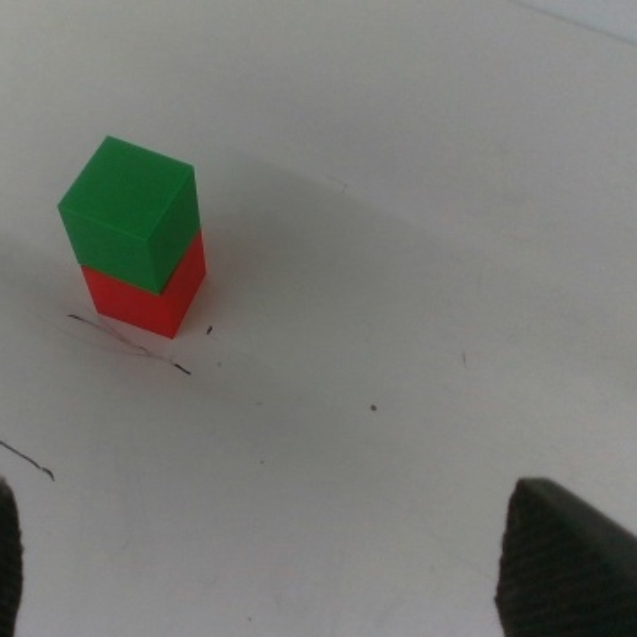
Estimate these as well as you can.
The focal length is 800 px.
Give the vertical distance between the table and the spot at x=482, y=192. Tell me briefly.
It's 0.0 centimeters up.

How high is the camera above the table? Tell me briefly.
It's 40.0 centimeters up.

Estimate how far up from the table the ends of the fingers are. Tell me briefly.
I'd estimate 28.1 centimeters.

